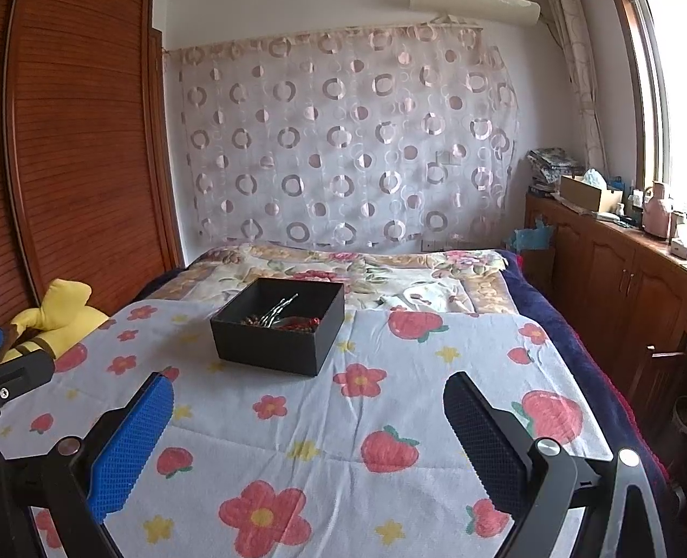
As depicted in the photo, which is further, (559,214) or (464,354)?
(559,214)

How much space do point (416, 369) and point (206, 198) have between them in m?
2.205

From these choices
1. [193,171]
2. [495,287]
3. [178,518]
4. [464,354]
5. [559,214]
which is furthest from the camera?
[193,171]

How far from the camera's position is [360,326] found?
1.455 feet

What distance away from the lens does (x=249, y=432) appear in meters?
0.272

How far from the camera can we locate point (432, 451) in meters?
0.248

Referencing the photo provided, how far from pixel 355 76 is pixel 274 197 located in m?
0.968

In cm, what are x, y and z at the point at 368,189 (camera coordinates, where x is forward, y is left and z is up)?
(208.8, -16.9, 57.1)

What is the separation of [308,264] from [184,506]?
1242 mm

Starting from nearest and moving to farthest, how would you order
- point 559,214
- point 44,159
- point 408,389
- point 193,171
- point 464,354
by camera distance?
point 408,389, point 464,354, point 44,159, point 559,214, point 193,171

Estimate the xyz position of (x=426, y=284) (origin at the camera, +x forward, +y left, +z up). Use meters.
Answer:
(1.199, -0.306, -0.021)

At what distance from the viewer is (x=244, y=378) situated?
13.54 inches

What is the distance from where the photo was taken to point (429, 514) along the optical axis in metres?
0.191

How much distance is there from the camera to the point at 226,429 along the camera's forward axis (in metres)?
0.273

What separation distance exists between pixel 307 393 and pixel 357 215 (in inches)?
75.38

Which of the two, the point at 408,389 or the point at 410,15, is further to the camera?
the point at 410,15

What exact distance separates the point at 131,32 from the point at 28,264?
1.011 metres

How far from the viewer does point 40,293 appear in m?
0.645

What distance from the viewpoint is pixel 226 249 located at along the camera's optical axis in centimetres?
147.5

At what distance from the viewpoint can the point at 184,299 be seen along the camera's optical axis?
1033 millimetres

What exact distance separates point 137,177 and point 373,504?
134.7 centimetres

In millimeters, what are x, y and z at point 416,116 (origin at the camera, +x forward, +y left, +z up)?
(1877, -472, 1010)

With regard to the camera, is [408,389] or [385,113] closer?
[408,389]
